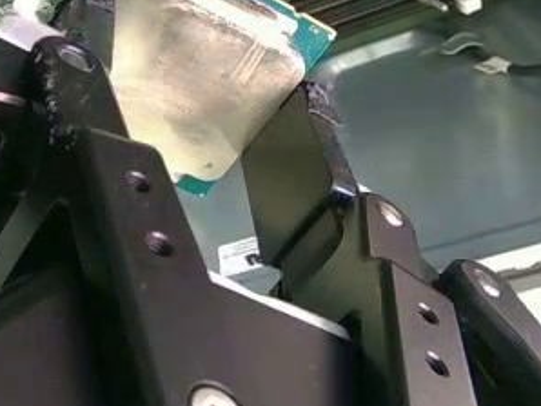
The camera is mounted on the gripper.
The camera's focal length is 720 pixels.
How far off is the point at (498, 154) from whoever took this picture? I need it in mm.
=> 288 millimeters
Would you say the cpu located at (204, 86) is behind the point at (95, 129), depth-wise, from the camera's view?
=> yes
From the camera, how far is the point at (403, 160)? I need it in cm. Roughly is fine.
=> 30 centimeters
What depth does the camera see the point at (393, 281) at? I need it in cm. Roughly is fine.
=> 10 centimeters
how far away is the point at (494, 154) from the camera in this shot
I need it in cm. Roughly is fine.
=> 29 centimeters
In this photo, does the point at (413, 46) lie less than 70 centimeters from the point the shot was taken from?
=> yes
